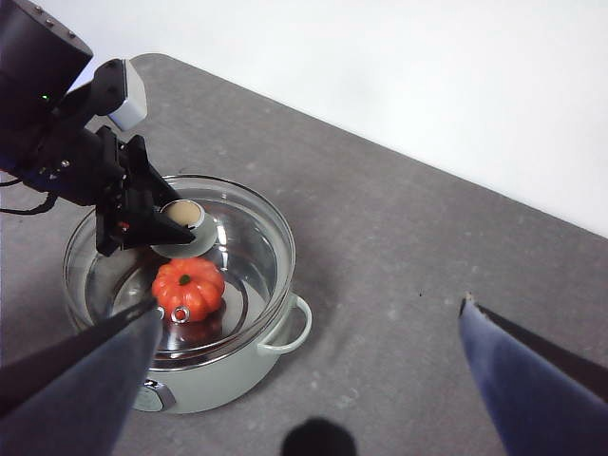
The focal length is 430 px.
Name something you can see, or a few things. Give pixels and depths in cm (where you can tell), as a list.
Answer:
- lid (257, 238): 53.6 cm
- pot (276, 356)
- dark green stem (183, 279): 47.6 cm

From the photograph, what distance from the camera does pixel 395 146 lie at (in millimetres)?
835

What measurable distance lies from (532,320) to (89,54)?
620 mm

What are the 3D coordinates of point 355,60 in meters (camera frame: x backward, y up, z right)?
(-0.759, 0.294, 0.078)

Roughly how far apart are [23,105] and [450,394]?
1.743 feet

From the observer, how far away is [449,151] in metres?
0.782

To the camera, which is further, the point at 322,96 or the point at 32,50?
the point at 322,96

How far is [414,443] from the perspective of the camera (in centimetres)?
49.5

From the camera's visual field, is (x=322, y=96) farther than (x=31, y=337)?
Yes

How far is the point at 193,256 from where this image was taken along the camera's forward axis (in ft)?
1.502

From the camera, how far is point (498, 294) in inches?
25.15

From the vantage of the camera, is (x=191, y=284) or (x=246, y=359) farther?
(x=191, y=284)

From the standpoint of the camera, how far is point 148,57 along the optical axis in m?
0.978

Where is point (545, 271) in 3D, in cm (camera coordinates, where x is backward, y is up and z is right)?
(-67.1, -7.0, 36.5)

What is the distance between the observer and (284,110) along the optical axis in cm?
89.0

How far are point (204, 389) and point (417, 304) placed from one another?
32.2 cm

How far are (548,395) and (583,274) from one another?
2.282 ft

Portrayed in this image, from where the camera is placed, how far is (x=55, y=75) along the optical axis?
11.96 inches
